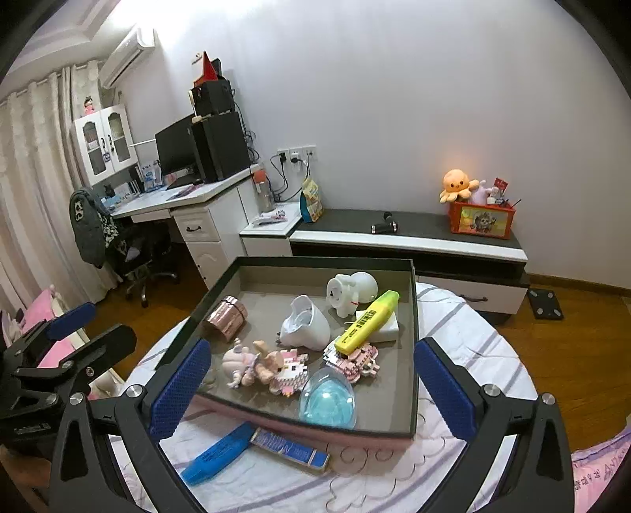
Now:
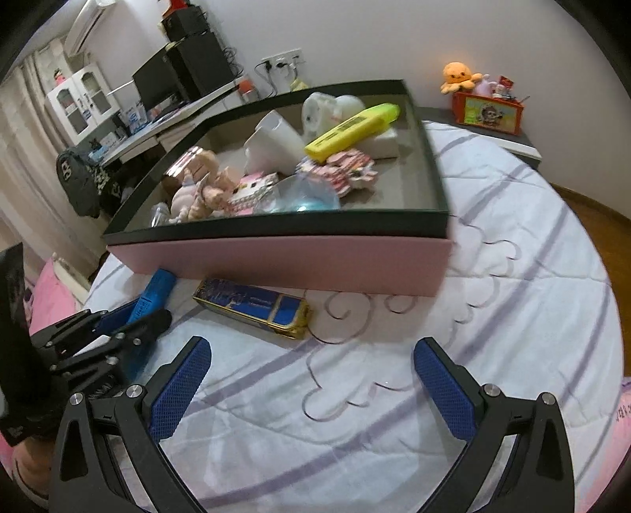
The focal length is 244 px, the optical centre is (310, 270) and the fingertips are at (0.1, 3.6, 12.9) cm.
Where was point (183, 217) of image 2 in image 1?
[238, 382]
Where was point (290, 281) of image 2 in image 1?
[320, 441]
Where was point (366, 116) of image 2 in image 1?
[376, 309]
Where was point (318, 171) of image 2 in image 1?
[341, 364]
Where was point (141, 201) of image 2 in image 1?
[187, 339]
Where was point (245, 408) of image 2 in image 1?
[290, 507]
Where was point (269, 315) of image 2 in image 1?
[308, 461]
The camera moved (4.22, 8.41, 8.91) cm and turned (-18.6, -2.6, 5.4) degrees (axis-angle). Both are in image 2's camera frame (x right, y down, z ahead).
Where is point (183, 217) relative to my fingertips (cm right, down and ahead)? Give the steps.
Same point in image 1: (238, 382)
Lens distortion: too large to triangulate
Depth by eye ≈ 16.7 cm
Right of the camera ≈ -9.8 cm
Down from the camera ≈ -4.1 cm
Offset = (right, down, depth) - fingertips = (-9.8, -4.1, 16.7) - (0.1, 3.6, 12.9) = (-9.9, -7.7, 3.8) cm
Is that point where the fingertips would close? no
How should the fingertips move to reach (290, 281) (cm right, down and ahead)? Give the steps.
Same point in image 1: (320, 441)
Lens distortion: too large to triangulate
Depth by eye ≈ 13.9 cm
Right of the camera = (x - centre x) * depth / focal length = (290 - 310) * 13.9 / 244 = -1.1 cm
Down from the camera = (y - centre y) * depth / focal length = (281 - 270) * 13.9 / 244 = 0.6 cm
Offset = (right, down, depth) - fingertips = (-1.1, 0.6, 13.9) - (0.1, 3.6, 12.9) = (-1.2, -3.0, 1.0) cm
Is that point where the fingertips would close? no
